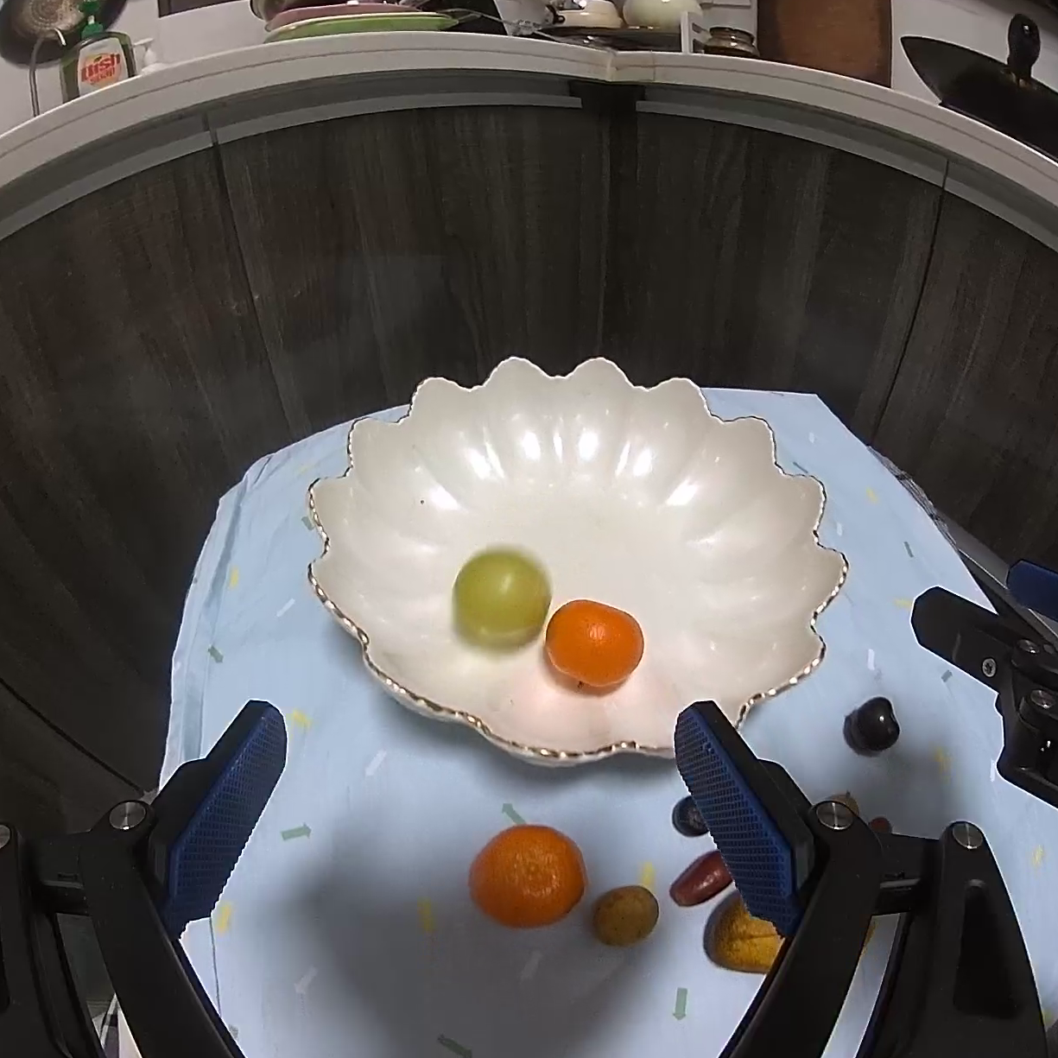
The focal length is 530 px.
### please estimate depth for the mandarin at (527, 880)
17.3cm

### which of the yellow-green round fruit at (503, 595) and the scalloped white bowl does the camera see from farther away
The scalloped white bowl

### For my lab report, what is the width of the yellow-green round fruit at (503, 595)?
4.8cm

